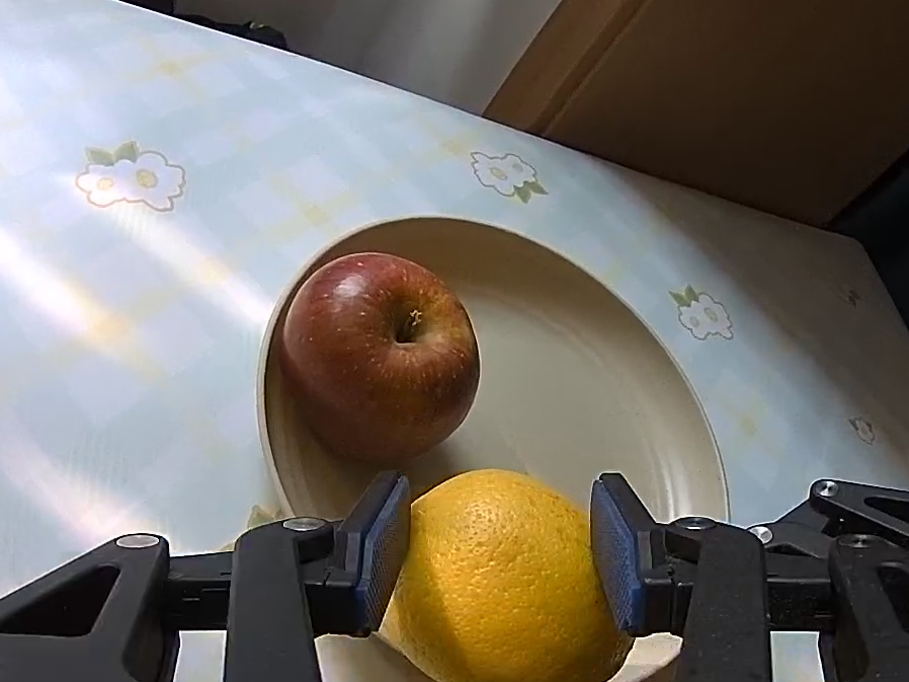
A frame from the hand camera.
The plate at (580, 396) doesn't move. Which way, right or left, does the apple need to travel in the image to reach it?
right
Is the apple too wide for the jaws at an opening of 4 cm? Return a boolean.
True
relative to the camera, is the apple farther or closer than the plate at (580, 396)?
closer
